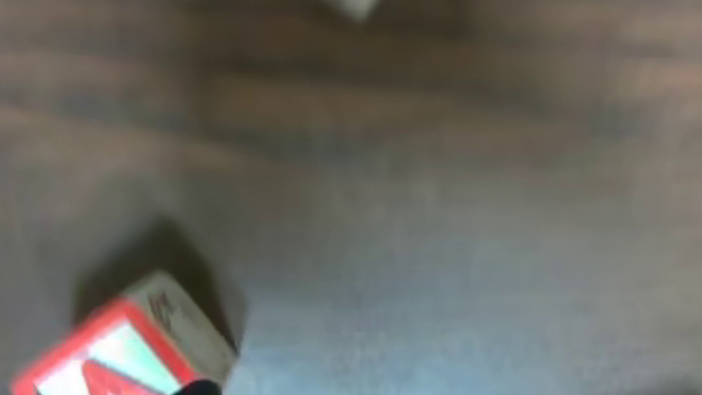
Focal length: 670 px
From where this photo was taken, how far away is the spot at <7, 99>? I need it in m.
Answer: The spot at <7, 99> sits 0.173 metres from the camera.
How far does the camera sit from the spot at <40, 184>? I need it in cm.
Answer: The camera sees the spot at <40, 184> at a depth of 17.4 centimetres.
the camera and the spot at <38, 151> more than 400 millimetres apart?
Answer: No
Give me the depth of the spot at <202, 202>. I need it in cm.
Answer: The estimated depth of the spot at <202, 202> from the camera is 17.5 centimetres.
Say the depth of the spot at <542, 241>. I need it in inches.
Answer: The spot at <542, 241> sits 6.9 inches from the camera.
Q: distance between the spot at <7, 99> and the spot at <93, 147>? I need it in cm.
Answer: The straight-line distance between the spot at <7, 99> and the spot at <93, 147> is 2.2 centimetres.
